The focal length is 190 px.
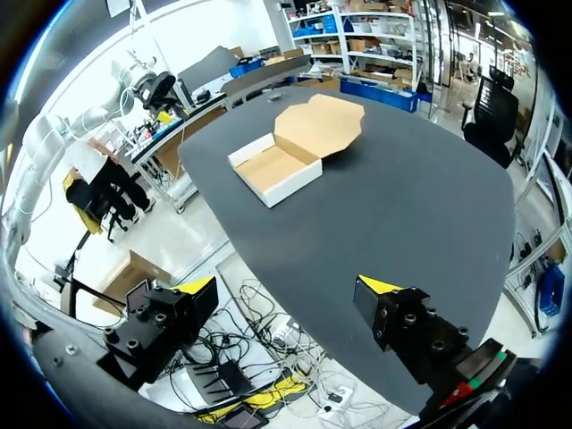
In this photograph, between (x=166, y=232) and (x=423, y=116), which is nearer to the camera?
(x=166, y=232)

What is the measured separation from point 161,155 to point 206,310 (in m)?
1.77

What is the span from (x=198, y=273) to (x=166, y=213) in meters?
0.98

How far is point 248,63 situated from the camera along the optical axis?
1.75m

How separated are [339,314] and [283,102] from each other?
2.649 ft

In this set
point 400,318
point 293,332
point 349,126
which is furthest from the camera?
point 293,332

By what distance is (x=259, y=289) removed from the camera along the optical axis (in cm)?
102.2

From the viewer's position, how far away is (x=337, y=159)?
16.39 inches

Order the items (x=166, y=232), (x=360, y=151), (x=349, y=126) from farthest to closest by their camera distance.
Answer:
(x=166, y=232) → (x=360, y=151) → (x=349, y=126)

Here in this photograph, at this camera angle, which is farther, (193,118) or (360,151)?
(193,118)

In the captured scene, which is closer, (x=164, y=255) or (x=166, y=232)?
(x=164, y=255)

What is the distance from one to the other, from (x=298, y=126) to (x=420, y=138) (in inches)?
13.85

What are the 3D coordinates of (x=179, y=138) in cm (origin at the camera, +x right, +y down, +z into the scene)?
(-97.2, -68.6, 137.8)

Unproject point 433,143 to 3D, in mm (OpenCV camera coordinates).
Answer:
(411, -202, 385)

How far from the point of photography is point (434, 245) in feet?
0.81

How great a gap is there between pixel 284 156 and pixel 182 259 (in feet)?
4.14

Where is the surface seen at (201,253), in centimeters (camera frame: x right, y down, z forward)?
(-64.2, 28.5, 127.4)

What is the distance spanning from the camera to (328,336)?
0.715 feet

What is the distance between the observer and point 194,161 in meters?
0.59

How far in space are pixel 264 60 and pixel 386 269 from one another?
2817 millimetres

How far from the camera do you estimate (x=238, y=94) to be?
5.670 ft

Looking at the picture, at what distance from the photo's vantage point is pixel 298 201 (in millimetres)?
368

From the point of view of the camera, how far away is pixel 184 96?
1.08 m
